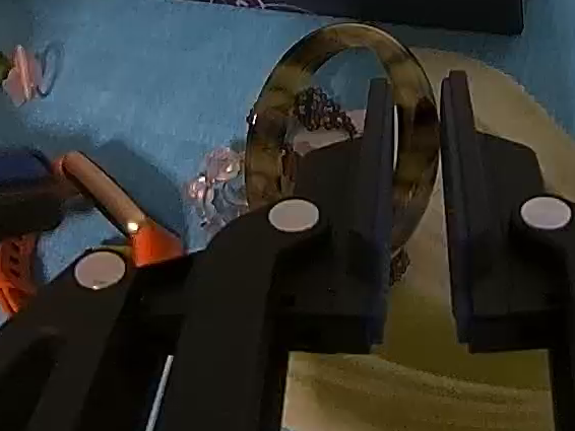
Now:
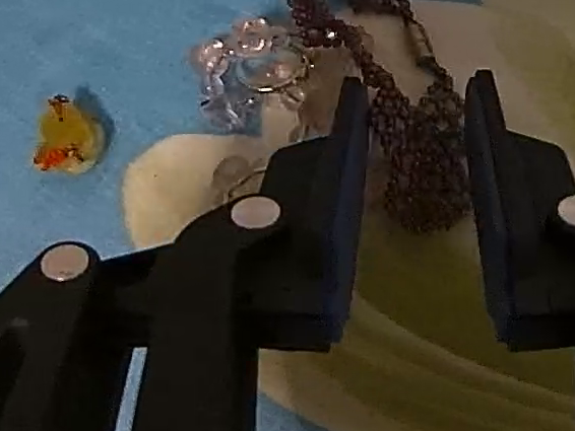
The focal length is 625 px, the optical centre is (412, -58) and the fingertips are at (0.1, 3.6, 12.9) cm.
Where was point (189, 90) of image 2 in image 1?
[189, 220]
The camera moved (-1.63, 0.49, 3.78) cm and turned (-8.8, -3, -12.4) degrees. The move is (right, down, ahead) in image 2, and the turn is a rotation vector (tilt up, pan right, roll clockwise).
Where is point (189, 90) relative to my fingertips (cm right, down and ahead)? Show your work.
Same point in image 1: (189, 220)
Lens distortion: too large to triangulate
Estimated depth ≈ 14.4 cm
Right of the camera ≈ -5.5 cm
Down from the camera ≈ 3.6 cm
Offset = (right, down, depth) − fingertips = (-5.5, 3.6, 14.4) − (0.1, 3.6, 12.9) = (-5.6, 0.0, 1.5) cm
Would the fingertips close on that exact spot? no
